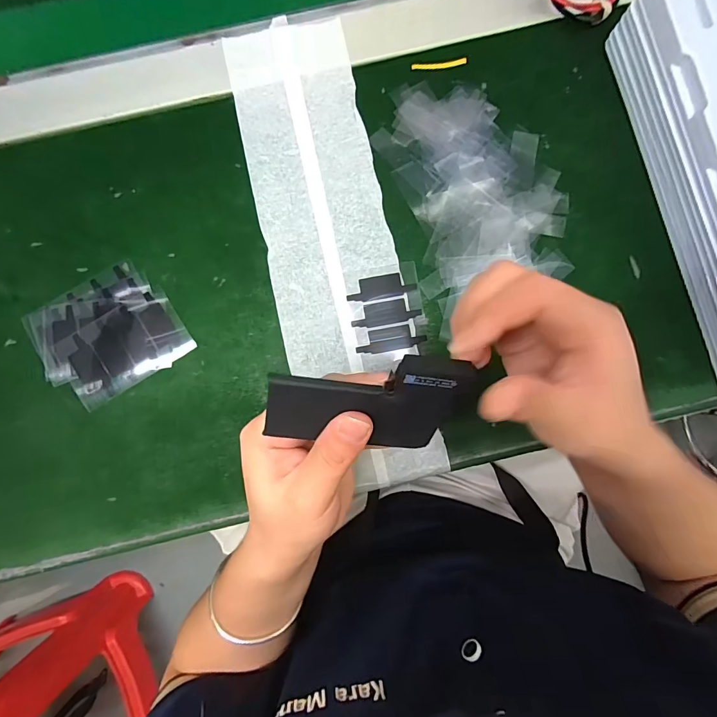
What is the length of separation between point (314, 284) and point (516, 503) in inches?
13.67

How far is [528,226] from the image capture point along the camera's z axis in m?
0.283

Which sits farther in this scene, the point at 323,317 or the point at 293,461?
the point at 323,317

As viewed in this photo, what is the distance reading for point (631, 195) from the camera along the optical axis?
0.290m

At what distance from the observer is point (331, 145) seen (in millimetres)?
290

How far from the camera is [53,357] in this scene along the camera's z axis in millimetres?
277

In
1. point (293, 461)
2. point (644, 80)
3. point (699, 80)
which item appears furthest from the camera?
point (644, 80)

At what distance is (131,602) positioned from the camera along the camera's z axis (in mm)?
916

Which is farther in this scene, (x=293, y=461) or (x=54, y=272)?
(x=54, y=272)

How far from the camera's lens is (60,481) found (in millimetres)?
273

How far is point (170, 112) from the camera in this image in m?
0.291

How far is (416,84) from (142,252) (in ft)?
0.764

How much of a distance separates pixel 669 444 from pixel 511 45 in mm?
288

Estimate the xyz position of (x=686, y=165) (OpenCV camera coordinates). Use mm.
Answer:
(211, -124, 255)

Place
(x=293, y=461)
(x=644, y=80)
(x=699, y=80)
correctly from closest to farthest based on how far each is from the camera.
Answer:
(x=293, y=461)
(x=699, y=80)
(x=644, y=80)

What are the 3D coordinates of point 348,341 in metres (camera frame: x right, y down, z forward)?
(-0.007, -0.012, 0.280)

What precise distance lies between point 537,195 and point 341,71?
0.556ft

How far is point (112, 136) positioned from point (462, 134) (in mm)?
253

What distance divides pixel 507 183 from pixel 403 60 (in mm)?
118

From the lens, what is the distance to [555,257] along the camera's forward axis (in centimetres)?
28.2

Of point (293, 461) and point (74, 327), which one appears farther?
point (74, 327)

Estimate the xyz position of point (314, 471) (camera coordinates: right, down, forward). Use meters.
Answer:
(-0.020, 0.052, 0.182)

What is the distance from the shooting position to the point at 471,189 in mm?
286
